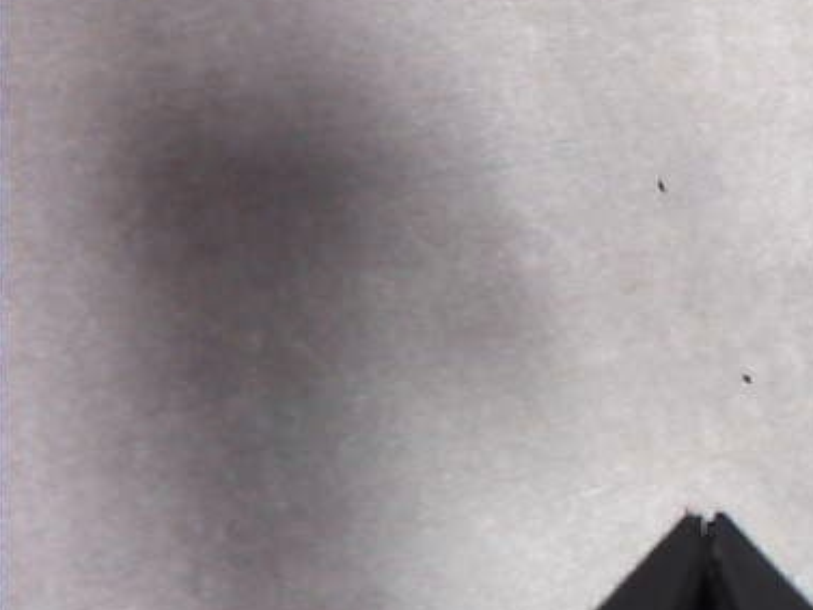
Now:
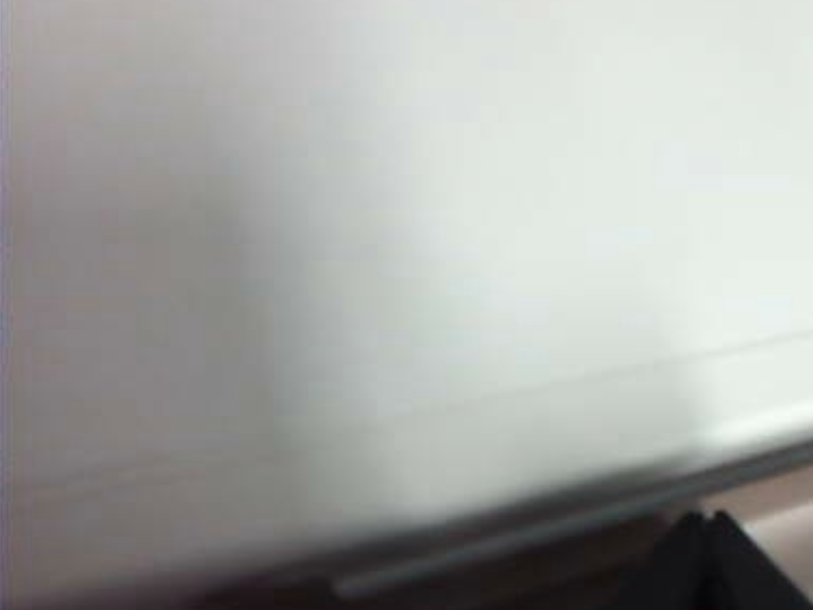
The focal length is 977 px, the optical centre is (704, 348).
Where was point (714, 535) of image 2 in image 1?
on the gripper
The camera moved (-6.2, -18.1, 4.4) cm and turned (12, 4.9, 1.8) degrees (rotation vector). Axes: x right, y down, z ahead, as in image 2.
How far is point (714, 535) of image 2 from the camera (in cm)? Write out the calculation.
Same point in image 1: it moves with the camera, so can't triangulate
Estimated depth ≈ 12.2 cm
